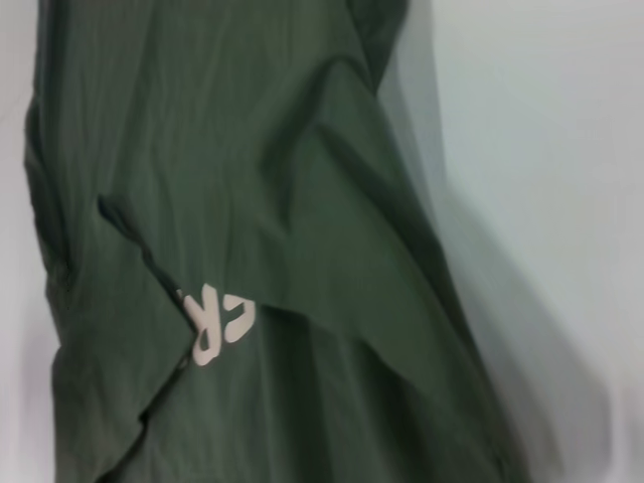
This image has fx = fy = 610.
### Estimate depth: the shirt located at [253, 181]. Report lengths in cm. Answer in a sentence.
In this image, the depth of the shirt located at [253, 181] is roughly 31.4 cm.

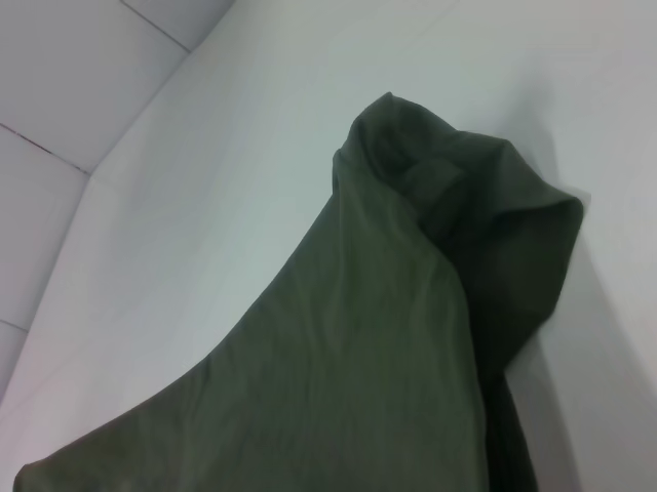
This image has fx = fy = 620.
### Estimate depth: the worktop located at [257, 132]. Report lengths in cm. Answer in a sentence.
In this image, the depth of the worktop located at [257, 132] is roughly 66.6 cm.

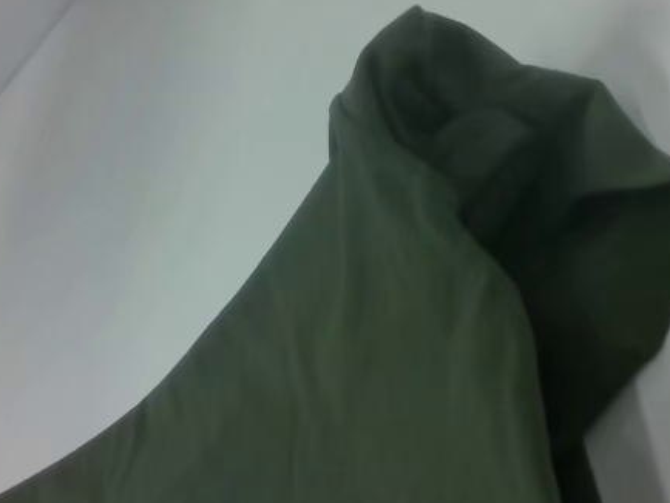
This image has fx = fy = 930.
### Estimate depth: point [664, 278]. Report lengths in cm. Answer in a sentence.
In this image, the depth of point [664, 278] is roughly 27.0 cm.

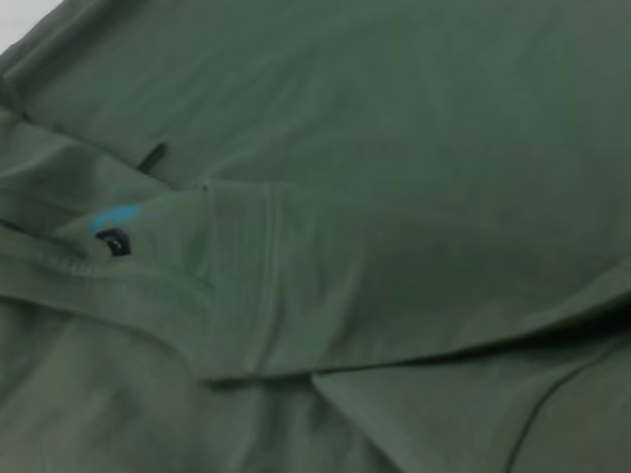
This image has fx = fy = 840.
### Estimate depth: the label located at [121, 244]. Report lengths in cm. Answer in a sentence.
In this image, the depth of the label located at [121, 244] is roughly 39.1 cm.

